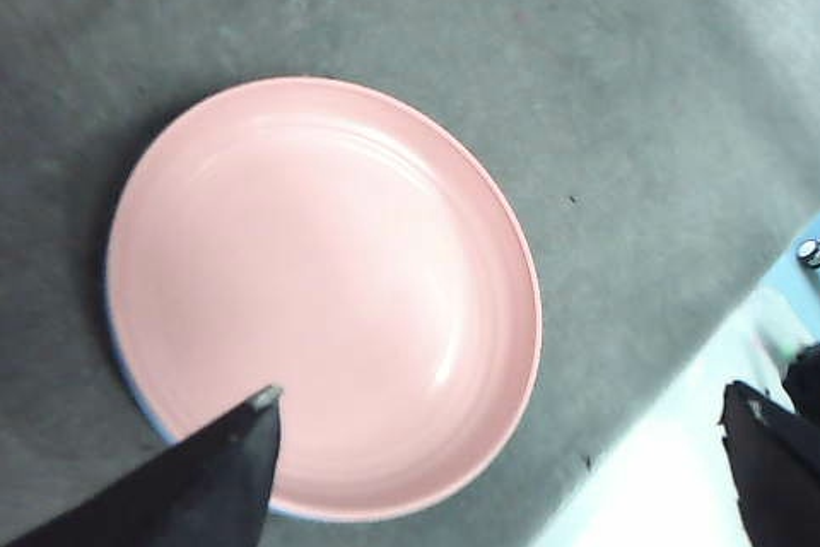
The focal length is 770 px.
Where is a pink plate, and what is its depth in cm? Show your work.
Position in the image: (313, 243)
Endpoints: (135, 171), (517, 421)
Apparent size = √((517 - 135)² + (421 - 171)²) = 457 px
True size ≈ 20.1 cm
Distance = focal length · true size / apparent size = 770 · 20.1 / 457 = 33.9 cm
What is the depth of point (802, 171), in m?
0.664
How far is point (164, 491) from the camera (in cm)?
9.0
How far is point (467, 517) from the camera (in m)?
0.371
